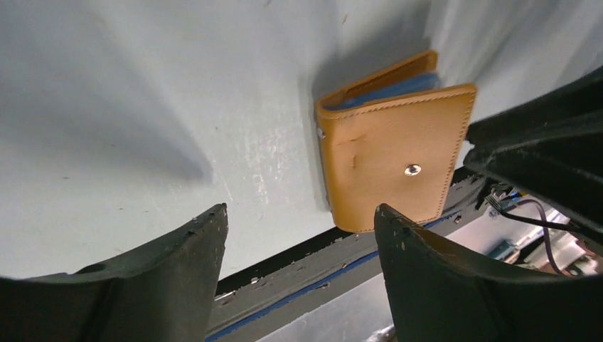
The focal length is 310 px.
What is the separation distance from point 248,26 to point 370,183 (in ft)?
0.361

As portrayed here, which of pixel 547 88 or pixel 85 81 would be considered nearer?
pixel 85 81

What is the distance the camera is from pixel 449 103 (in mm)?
147

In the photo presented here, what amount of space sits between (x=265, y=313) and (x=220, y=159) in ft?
0.614

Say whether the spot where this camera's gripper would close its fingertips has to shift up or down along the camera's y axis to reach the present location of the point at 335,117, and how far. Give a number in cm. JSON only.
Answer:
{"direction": "up", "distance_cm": 4.4}

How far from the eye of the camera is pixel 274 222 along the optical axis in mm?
200

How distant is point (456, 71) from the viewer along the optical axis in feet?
0.619

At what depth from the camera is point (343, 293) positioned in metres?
0.348

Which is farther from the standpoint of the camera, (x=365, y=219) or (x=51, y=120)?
(x=365, y=219)

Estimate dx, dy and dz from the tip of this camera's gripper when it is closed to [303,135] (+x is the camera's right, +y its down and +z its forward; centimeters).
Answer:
(0.2, -3.8, 1.2)

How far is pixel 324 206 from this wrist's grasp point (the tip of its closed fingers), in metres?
0.069

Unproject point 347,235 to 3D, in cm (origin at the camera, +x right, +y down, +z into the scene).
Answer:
(3.7, 5.5, 26.2)

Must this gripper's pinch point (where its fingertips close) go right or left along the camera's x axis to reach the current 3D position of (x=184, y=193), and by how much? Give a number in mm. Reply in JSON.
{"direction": "left", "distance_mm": 56}

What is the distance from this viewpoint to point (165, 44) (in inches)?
4.00

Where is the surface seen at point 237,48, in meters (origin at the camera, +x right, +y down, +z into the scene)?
(-0.025, -0.046, 0.114)

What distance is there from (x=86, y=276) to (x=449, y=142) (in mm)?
164

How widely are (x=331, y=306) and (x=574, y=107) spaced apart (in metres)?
0.294

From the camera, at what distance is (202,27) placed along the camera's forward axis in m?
0.104

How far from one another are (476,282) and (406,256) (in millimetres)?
42

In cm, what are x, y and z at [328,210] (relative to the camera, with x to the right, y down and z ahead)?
(1.8, 2.8, 22.2)

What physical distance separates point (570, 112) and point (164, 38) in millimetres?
224

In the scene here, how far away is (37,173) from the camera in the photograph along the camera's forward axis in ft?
0.356

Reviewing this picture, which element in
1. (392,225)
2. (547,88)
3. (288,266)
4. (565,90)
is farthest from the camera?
(547,88)

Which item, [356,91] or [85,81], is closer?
[85,81]

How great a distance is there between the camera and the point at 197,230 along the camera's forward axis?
0.106 meters

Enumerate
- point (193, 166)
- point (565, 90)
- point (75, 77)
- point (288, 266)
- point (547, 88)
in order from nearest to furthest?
point (75, 77) → point (193, 166) → point (565, 90) → point (288, 266) → point (547, 88)

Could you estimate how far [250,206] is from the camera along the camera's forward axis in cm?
17.7
